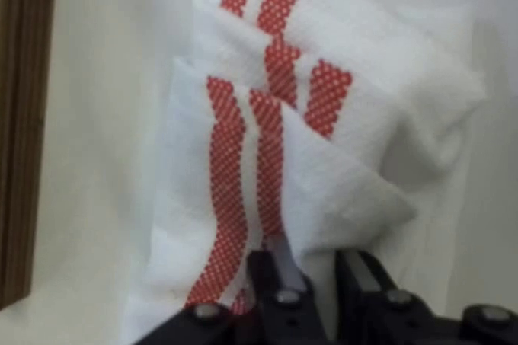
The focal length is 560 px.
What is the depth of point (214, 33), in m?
0.150
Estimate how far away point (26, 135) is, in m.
0.213
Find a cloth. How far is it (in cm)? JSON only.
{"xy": [320, 87], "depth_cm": 14.0}
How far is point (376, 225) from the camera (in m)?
0.145
